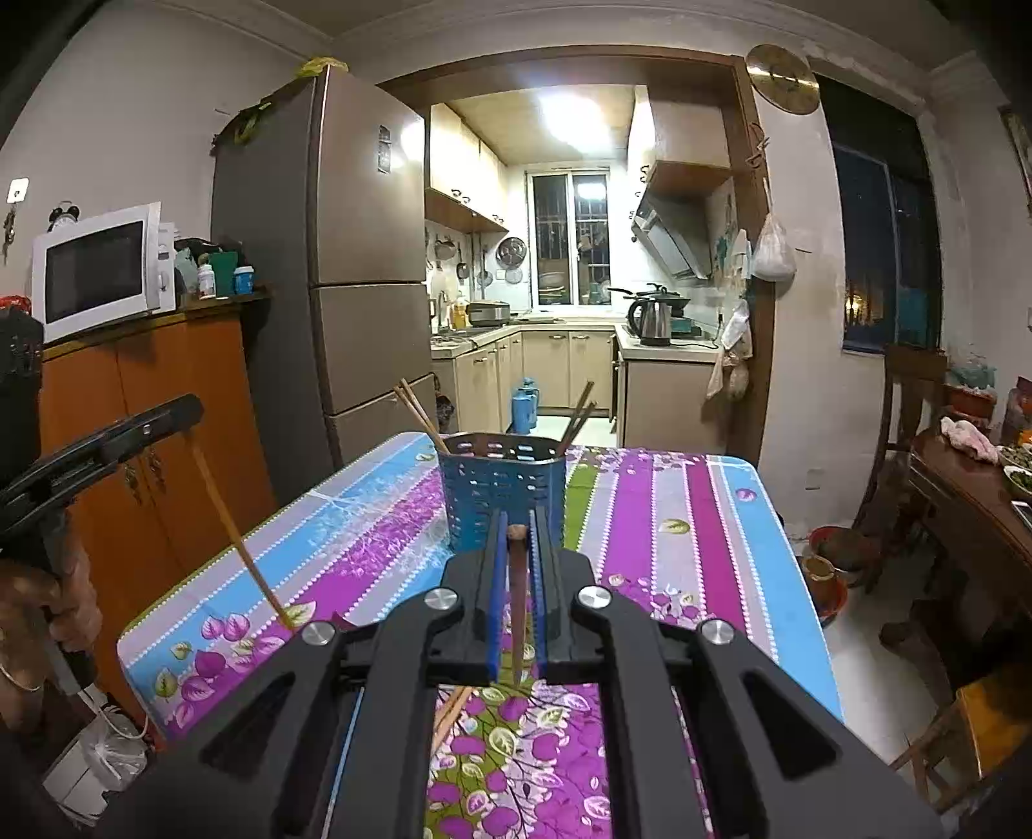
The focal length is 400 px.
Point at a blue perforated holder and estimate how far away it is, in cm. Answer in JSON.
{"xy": [510, 473], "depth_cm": 42.2}
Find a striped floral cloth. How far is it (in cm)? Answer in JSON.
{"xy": [685, 534], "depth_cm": 49.3}
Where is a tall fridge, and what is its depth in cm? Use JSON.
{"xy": [320, 199], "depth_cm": 81.6}
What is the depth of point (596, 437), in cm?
288.5
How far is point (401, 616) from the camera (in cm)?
7.1
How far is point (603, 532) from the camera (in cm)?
51.6
